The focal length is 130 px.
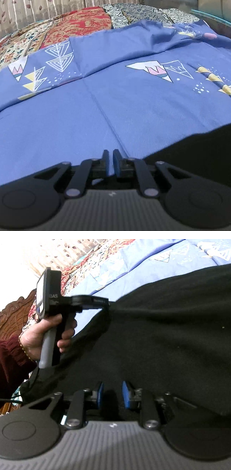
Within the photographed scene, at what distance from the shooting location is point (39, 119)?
21.8 centimetres

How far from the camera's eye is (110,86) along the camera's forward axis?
0.25 metres

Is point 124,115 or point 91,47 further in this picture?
point 91,47

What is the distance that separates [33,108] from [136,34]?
14.23 inches

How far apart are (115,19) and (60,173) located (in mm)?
584

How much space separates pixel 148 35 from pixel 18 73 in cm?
41.8

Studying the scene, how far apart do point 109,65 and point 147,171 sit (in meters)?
0.29

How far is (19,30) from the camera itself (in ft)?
1.92

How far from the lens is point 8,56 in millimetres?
317

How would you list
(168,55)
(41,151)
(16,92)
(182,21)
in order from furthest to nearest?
1. (182,21)
2. (168,55)
3. (16,92)
4. (41,151)

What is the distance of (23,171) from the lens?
15.0 cm

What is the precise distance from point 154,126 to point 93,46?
286 millimetres

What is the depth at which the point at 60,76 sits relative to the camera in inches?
11.90

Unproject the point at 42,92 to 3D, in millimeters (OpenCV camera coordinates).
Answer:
(-173, -58, 281)

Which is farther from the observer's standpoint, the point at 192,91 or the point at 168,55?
the point at 168,55

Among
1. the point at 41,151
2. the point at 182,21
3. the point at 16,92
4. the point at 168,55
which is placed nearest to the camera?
the point at 41,151

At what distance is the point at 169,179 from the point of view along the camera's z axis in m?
0.07

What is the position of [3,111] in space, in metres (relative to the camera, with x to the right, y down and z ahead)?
(-0.291, -0.016, 0.254)

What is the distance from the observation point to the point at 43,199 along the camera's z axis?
0.05 meters

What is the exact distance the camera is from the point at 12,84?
0.29 meters

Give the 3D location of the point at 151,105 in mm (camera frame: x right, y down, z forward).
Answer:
(57, -16, 205)

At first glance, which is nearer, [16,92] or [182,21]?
[16,92]

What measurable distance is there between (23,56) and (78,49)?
19.1 centimetres
